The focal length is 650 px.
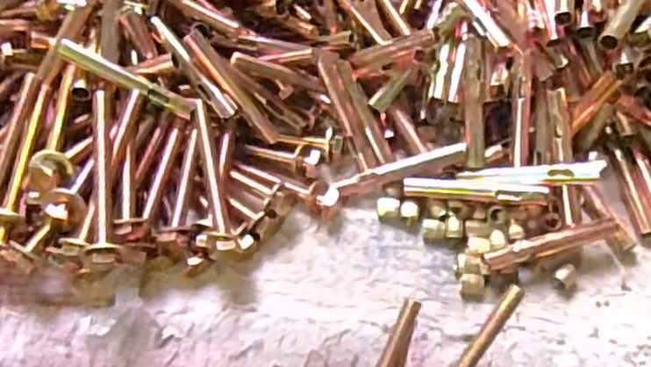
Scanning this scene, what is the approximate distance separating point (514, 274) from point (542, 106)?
0.344 feet

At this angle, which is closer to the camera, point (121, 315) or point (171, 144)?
point (121, 315)

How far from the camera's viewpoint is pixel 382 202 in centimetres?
40.3

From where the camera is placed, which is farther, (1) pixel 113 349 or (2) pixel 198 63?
(2) pixel 198 63

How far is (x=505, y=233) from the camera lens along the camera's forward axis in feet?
1.296

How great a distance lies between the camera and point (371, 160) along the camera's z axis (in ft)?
1.366

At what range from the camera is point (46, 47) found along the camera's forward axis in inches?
15.80

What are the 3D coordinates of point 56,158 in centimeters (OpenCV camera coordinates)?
(-15.2, -1.4, 36.5)

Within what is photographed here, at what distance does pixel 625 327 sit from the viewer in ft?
1.228

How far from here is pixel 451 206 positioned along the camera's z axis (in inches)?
15.75

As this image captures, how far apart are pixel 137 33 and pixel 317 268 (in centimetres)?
18.3

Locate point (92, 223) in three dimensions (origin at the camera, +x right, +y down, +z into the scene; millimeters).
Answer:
(-128, 22, 355)

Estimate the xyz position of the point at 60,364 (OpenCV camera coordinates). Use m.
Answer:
(-0.148, 0.102, 0.363)

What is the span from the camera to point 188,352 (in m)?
0.365

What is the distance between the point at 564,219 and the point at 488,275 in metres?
0.061

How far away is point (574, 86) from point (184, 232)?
254mm

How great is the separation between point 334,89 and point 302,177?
61 mm

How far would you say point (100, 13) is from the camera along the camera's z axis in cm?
40.2

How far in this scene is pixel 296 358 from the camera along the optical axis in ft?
1.193

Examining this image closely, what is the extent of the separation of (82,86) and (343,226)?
17.8cm

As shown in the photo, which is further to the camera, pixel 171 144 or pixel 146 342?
pixel 171 144
